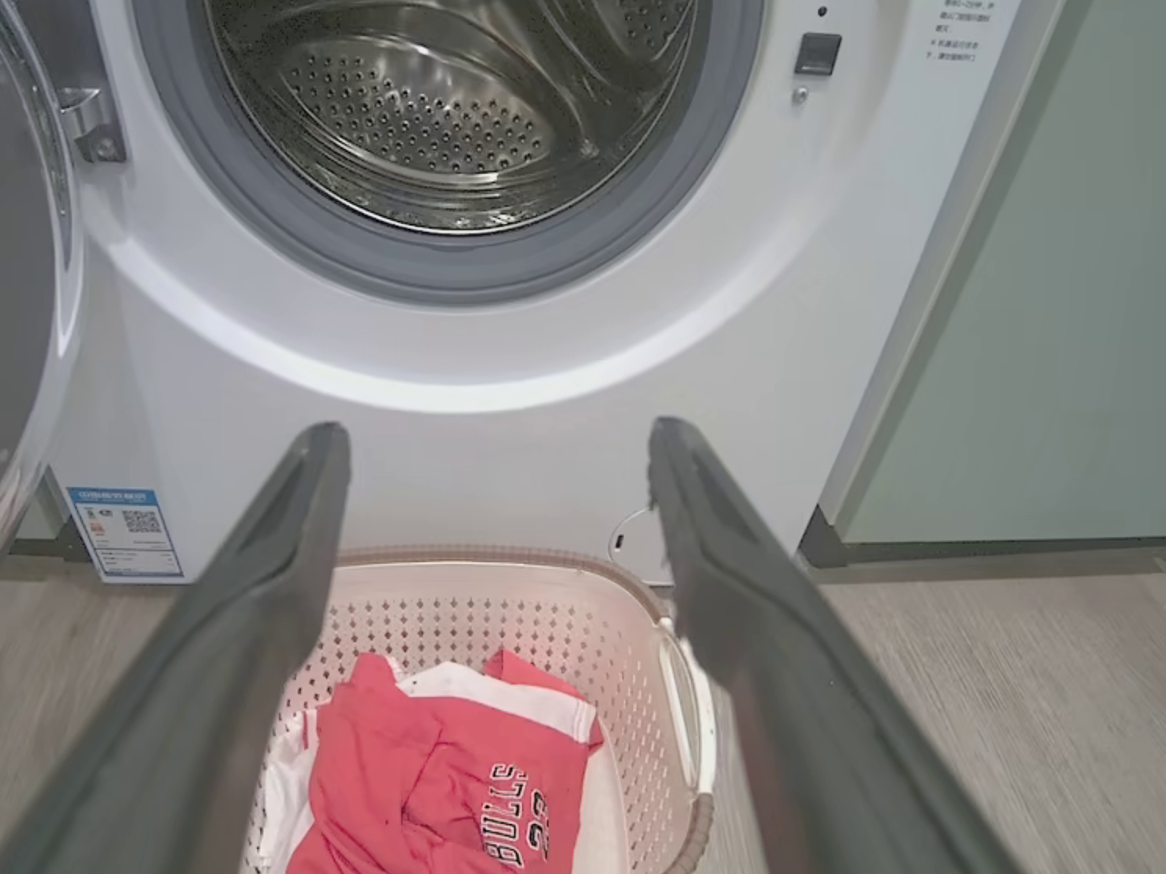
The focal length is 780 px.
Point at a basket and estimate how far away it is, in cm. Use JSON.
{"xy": [430, 605], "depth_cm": 57.8}
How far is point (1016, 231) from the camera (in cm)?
48.7
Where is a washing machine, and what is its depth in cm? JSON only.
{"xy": [555, 57], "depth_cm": 43.0}
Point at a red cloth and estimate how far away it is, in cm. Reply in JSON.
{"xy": [442, 785], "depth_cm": 48.7}
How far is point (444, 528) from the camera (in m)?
0.63
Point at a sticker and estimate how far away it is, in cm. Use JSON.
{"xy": [123, 527], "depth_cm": 62.5}
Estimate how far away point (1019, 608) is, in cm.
73.4
